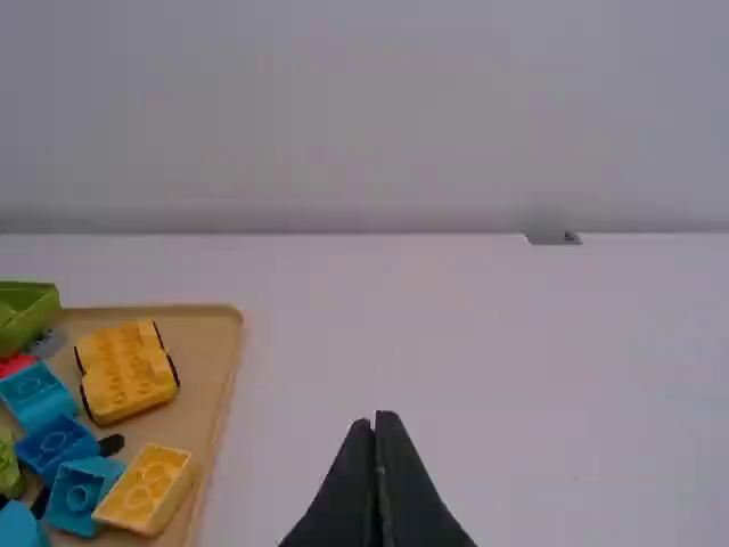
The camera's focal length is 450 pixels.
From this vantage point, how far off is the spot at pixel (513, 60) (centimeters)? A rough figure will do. About 49 centimeters.
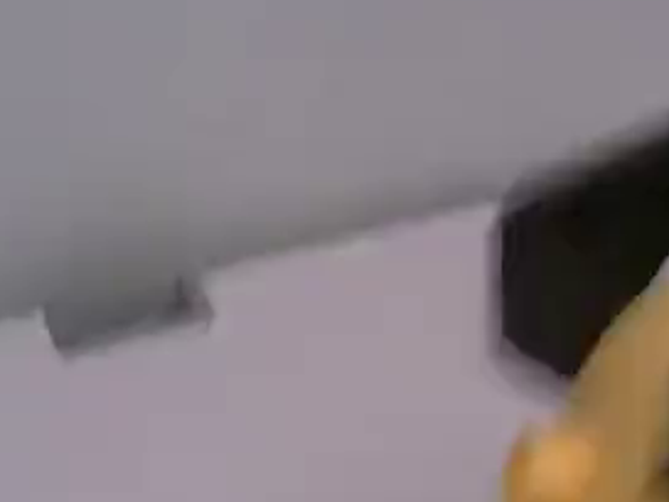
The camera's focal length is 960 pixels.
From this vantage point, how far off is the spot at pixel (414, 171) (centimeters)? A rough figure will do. About 50 centimeters.
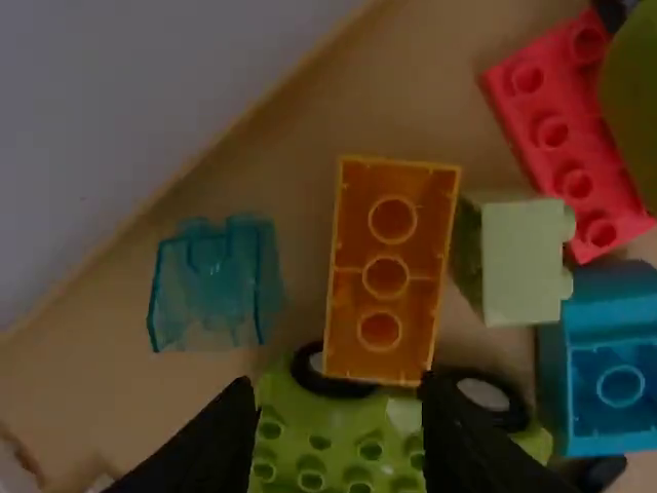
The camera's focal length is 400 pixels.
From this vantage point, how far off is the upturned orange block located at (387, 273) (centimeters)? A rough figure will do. About 12 centimeters.
